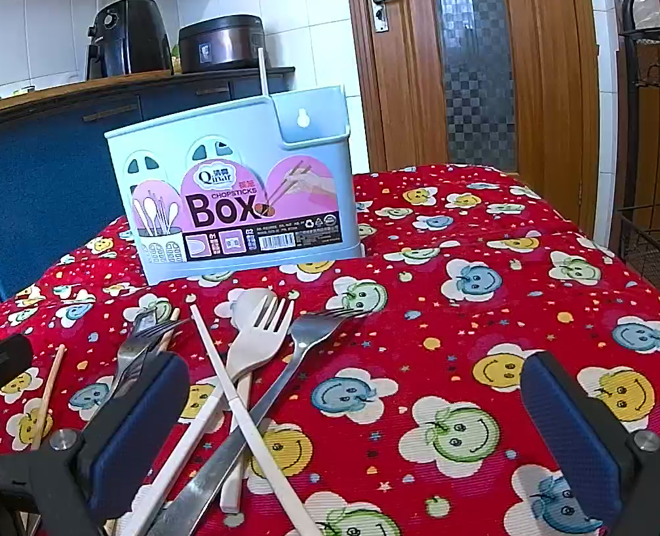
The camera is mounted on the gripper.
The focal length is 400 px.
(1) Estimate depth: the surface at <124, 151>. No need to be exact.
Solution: 0.27 m.
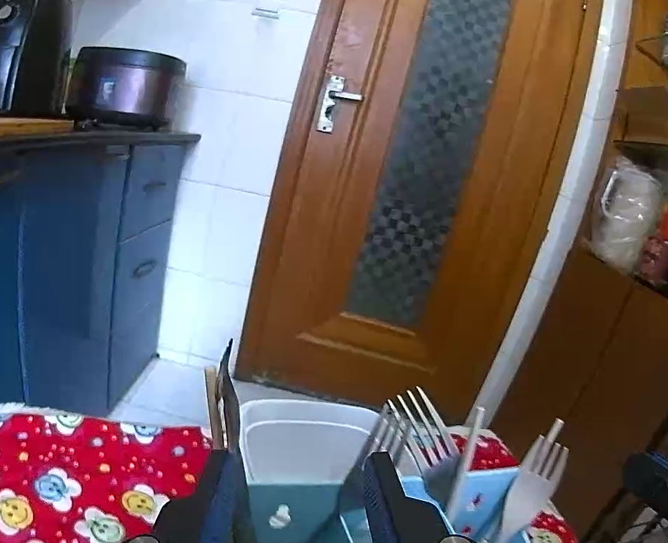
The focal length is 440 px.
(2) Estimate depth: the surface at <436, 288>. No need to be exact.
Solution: 1.41 m.
